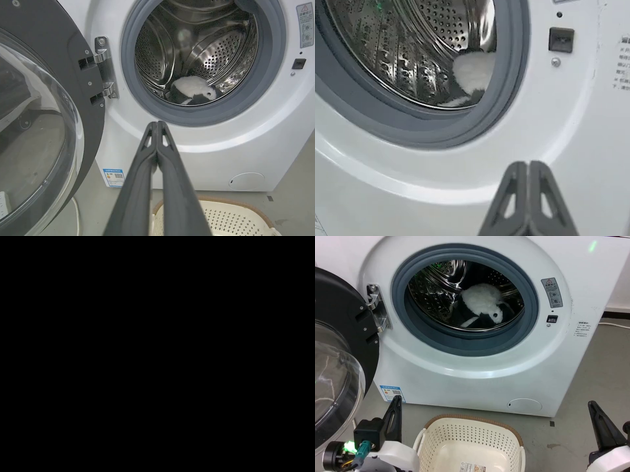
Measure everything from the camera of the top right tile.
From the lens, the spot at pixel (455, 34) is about 80cm away.
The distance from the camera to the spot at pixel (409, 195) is 52cm.
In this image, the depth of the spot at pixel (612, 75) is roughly 29cm.
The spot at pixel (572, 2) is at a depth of 30cm.
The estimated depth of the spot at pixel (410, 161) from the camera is 50cm.
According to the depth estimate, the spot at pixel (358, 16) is 59cm from the camera.
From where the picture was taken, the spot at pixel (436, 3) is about 76cm away.
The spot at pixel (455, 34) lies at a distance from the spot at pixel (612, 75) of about 54cm.
